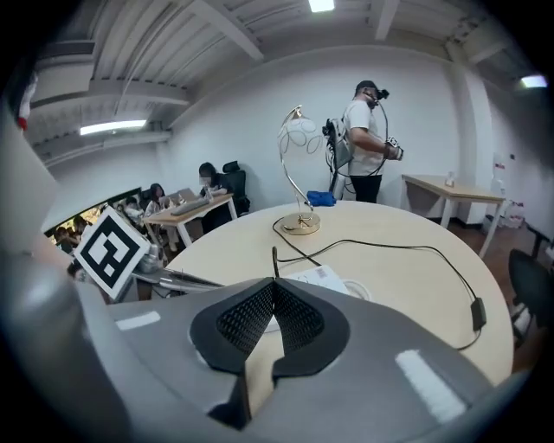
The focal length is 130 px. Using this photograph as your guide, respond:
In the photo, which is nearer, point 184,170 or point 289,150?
point 289,150

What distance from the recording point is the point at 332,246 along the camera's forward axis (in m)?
0.34

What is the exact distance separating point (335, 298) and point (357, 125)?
38.23 inches

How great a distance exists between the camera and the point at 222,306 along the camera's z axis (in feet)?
0.20

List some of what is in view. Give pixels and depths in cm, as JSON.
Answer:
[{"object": "person", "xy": [364, 143], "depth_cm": 65.9}]

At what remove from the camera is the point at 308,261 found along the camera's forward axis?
1.007 ft

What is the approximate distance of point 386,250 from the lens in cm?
27.8

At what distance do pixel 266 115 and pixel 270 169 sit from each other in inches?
29.53

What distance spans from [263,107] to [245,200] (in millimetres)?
1335

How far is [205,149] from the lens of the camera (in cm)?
199.9

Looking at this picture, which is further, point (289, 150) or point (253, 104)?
point (253, 104)

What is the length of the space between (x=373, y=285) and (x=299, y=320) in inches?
8.97

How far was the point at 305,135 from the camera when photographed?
0.920ft

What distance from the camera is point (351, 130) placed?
2.231 feet

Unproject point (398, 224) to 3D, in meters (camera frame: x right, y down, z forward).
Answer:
(0.431, 0.022, 0.365)

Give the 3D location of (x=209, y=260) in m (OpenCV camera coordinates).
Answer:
(-0.204, 0.127, 0.362)

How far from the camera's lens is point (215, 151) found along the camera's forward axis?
1.95m

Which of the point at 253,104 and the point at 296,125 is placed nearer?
the point at 296,125
